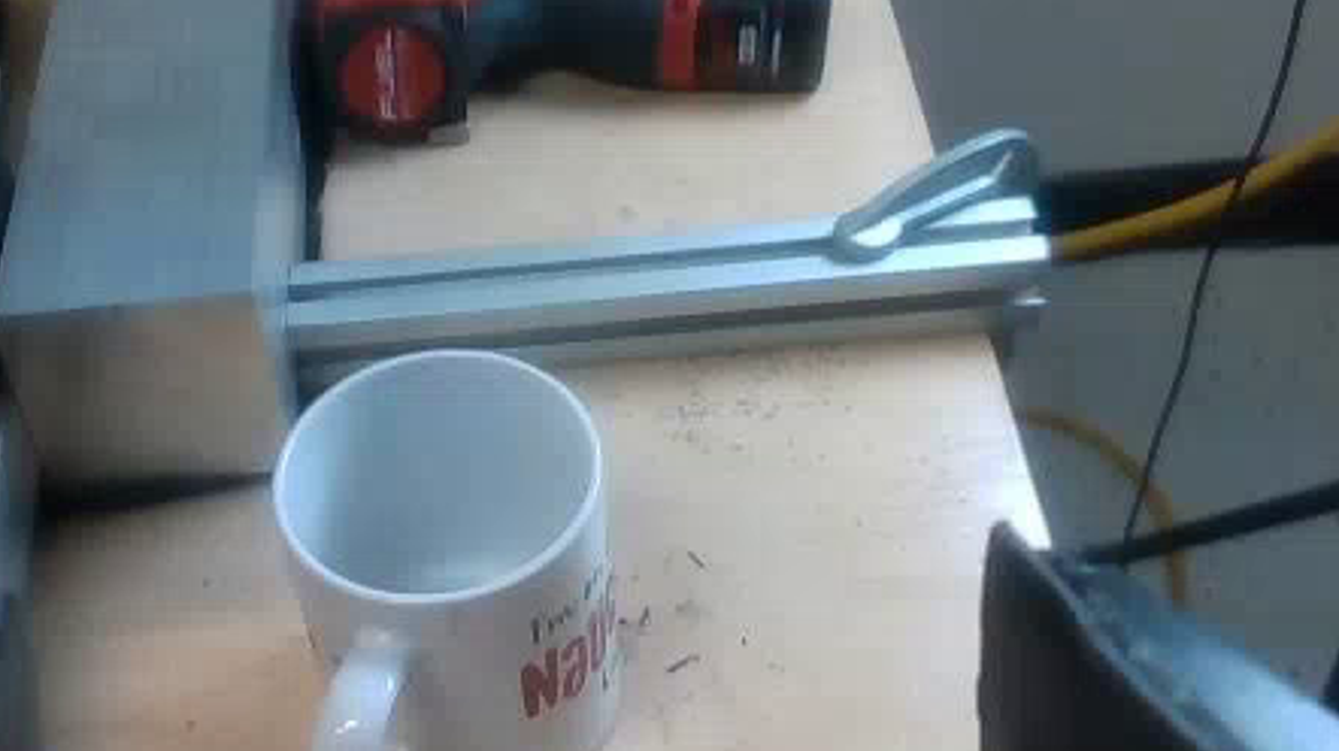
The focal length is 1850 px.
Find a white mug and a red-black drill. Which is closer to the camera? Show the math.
White mug: pixel (440, 498), depth ≈ 49.7 cm
Red-black drill: pixel (434, 7), depth ≈ 65.5 cm
Depths: 49.7 < 65.5
Answer: white mug
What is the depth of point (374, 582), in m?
0.498
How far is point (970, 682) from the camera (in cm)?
49.5
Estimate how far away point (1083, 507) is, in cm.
144.3
